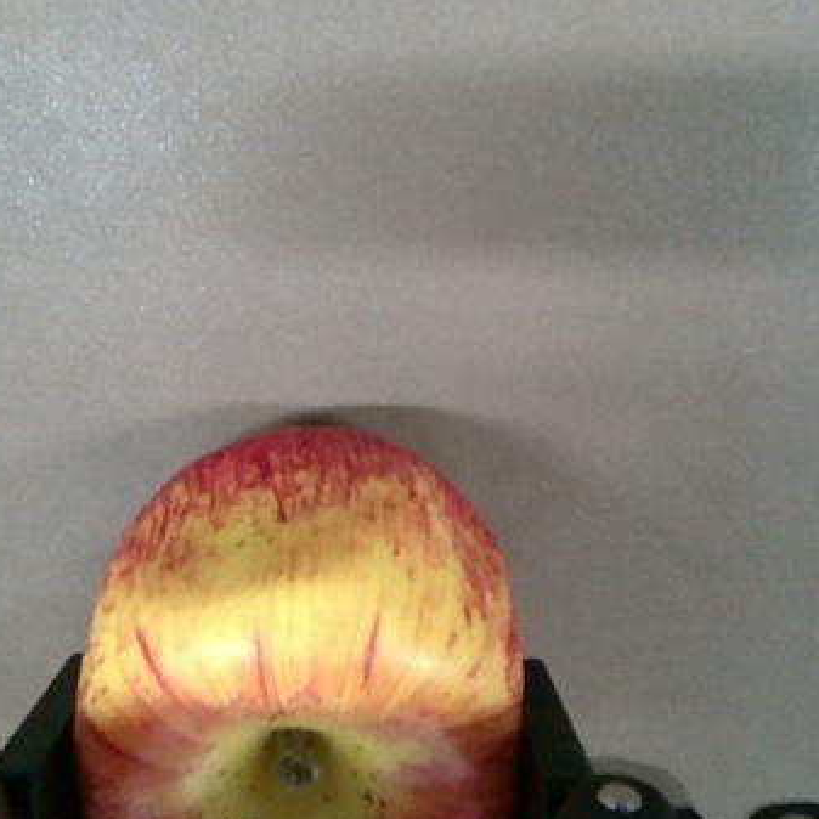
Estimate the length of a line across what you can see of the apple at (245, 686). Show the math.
Real size ≈ 6.0 cm
Endpoints: (78, 686), (521, 686)
Size in the image = 521 - 78 = 443 px
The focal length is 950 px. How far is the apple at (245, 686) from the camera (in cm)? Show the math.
Depth = focal length · real size / size in the image = 950 · 6.0 / 443 = 12.9 cm
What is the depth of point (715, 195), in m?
0.165
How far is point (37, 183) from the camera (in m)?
0.169
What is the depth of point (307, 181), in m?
0.167
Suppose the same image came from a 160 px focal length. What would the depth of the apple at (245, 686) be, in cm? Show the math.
Depth = focal length · real size / size in the image = 160 · 6.0 / 443 = 2.2 cm
